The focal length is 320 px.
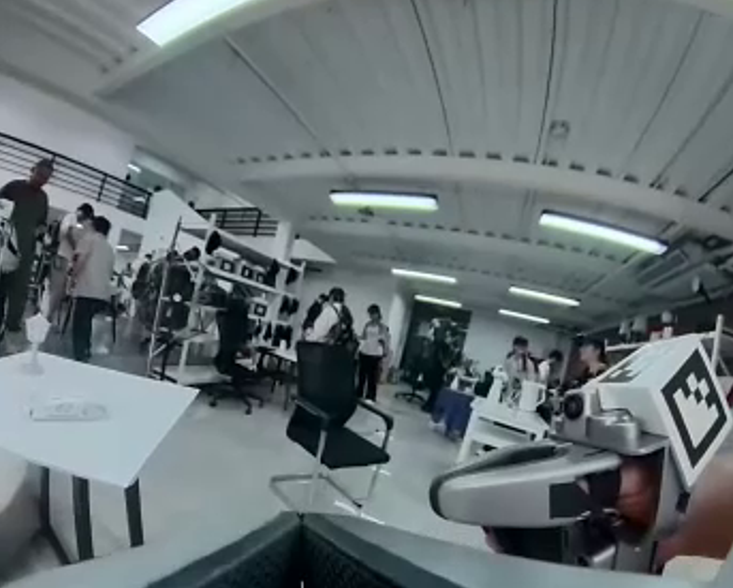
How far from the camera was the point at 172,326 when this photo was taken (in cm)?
321.4

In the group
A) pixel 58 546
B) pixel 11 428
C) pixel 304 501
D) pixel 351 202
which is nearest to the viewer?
pixel 11 428

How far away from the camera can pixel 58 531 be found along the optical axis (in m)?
0.699

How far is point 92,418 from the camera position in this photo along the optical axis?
54.4cm

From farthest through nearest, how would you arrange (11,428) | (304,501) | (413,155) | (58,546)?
1. (413,155)
2. (304,501)
3. (58,546)
4. (11,428)

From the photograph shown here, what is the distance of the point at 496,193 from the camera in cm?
354.7

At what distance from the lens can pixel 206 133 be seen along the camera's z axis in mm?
3203

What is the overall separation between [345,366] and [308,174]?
2422 mm

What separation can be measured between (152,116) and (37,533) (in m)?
3.679

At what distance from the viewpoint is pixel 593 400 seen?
20.2 cm

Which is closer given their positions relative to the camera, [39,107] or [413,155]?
[413,155]

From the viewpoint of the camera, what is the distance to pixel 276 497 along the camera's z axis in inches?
66.80

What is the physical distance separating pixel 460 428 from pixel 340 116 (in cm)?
386.1

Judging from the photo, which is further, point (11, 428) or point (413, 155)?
point (413, 155)

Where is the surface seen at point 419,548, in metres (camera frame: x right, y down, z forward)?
(0.017, 0.067, 0.071)

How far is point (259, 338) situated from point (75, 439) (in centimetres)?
389.5

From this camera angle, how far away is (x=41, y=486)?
0.675m

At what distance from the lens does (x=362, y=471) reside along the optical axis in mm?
2392

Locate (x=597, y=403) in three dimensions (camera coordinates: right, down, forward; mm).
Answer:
(163, 68, 200)

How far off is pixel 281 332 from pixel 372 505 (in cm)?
306.4

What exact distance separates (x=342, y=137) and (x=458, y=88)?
50.09 inches

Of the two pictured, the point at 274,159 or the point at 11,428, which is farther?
the point at 274,159

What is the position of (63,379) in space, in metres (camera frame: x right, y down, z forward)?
(-0.929, 0.231, 0.701)
